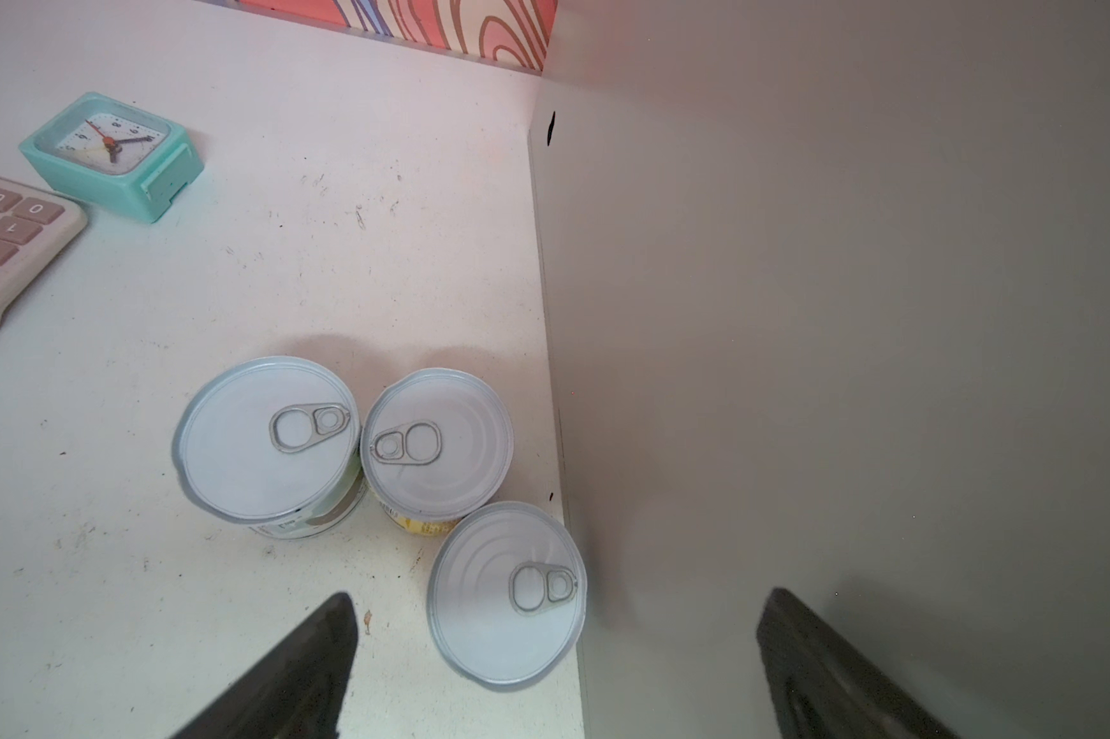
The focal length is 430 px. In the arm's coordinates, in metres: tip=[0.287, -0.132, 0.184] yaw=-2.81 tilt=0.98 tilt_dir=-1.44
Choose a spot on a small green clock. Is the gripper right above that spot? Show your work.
Small green clock: pixel (113, 155)
Going straight down, the gripper lands at: (479, 620)
Error right in the picture ≈ -0.243 m
Error up in the picture ≈ 0.241 m
Picture right, in the arm's axes = (cos(yaw), sin(yaw)) = (cos(-2.81), sin(-2.81)) = (-0.946, -0.326)
Picture up, in the arm's axes = (-sin(yaw), cos(yaw)) = (0.326, -0.946)
Move = error right · picture right + error up · picture up = -0.243 · (-0.946, -0.326) + 0.241 · (0.326, -0.946) = (0.308, -0.149) m
New position = tip + move = (0.287, -0.132) + (0.308, -0.149) = (0.595, -0.281) m
Length of the move = √(0.308² + (-0.149)²) = 0.342 m
Lined up (within 0.02 m)? 0.342 ≥ 0.02, so no
